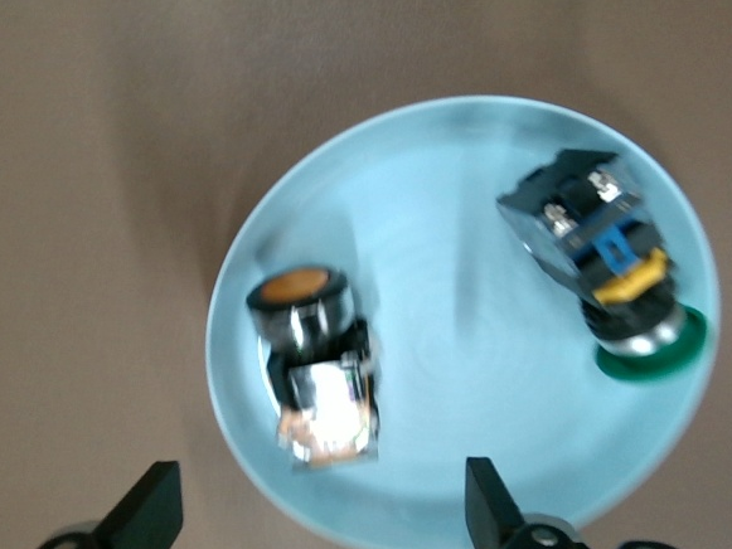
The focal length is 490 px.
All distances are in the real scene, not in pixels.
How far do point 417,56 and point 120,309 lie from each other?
14.0 cm

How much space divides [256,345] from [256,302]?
1.11 inches

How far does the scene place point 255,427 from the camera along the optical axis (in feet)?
0.62

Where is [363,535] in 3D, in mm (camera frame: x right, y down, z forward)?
(-1, 111, 204)

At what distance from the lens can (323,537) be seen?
223mm

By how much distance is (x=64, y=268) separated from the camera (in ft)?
0.57

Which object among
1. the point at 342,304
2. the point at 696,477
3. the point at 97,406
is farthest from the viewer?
the point at 696,477

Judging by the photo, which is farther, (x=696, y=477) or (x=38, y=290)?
(x=696, y=477)

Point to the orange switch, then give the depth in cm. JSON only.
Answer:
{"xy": [311, 362], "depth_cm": 16.2}

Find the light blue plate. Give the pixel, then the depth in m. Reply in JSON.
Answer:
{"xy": [454, 344], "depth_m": 0.193}

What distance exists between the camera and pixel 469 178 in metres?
0.17

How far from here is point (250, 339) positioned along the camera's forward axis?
181mm

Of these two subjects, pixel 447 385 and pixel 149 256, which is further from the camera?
pixel 447 385

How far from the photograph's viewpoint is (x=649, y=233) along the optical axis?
14.7cm

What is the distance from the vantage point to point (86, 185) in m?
0.17

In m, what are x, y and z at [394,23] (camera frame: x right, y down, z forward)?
(0.009, -0.080, 0.157)

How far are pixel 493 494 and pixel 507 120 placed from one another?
0.362 feet

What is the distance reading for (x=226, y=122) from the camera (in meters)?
0.16

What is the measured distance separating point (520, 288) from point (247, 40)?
0.424ft
